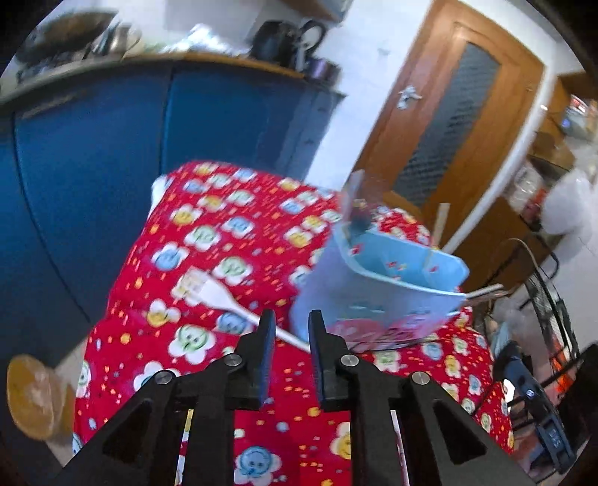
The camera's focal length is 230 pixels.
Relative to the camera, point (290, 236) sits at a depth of 32.5 centimetres.
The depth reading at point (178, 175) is 35.5 centimetres.
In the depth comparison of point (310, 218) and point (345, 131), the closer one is point (310, 218).
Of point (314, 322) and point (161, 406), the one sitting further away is point (314, 322).
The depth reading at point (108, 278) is 54.9 centimetres.
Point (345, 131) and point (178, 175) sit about 136.3 centimetres from each other.
